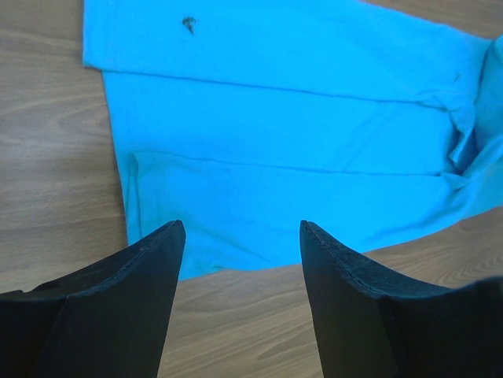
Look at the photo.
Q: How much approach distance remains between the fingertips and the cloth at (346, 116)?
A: 6.5 inches
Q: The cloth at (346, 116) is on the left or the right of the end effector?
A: right
